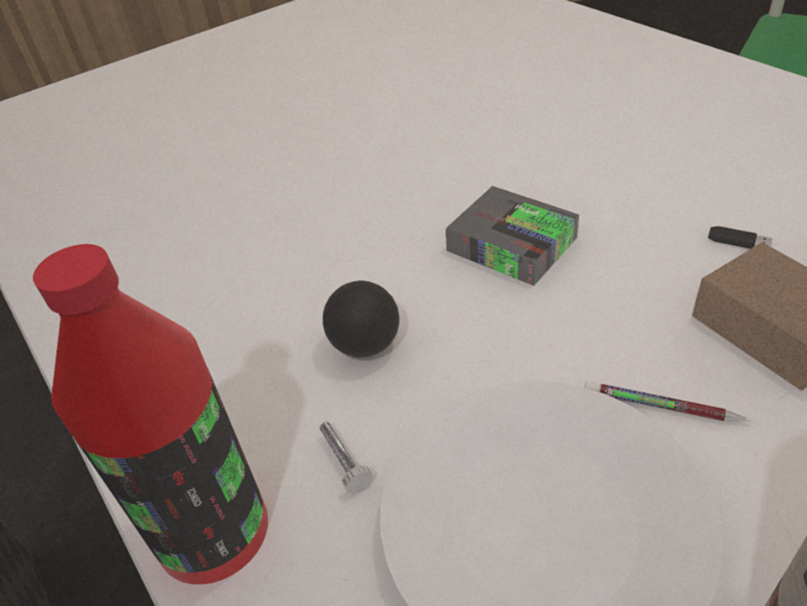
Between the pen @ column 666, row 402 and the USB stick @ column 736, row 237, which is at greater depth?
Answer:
The USB stick.
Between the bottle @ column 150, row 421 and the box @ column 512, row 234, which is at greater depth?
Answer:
The box.
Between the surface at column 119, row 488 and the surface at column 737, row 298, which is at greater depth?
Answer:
The surface at column 737, row 298.
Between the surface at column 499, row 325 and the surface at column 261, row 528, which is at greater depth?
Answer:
The surface at column 499, row 325.
